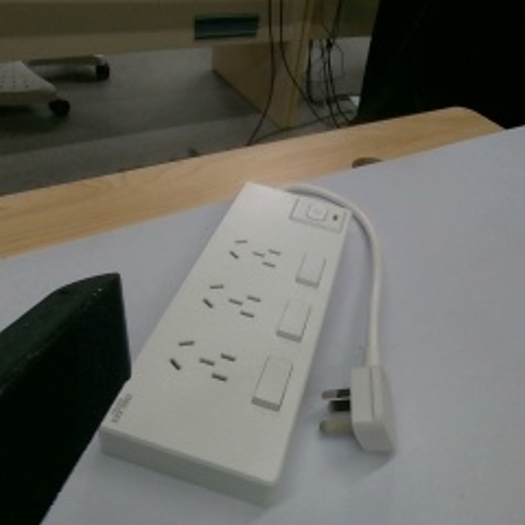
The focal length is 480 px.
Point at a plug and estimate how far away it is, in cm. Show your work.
Location: (359, 401)
Edges: (356, 368), (356, 440)
Span in pixels = 440 − 368 = 72 px
Real span ≈ 3.5 cm
Depth = focal length × real span ÷ span in pixels = 480 × 3.5 ÷ 72 = 23.3 cm
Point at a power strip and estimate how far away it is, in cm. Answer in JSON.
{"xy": [200, 421], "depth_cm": 22.0}
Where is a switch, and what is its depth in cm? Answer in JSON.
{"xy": [276, 372], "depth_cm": 24.3}
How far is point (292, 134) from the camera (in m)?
1.762
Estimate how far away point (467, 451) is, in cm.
25.7
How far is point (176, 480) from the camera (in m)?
0.223
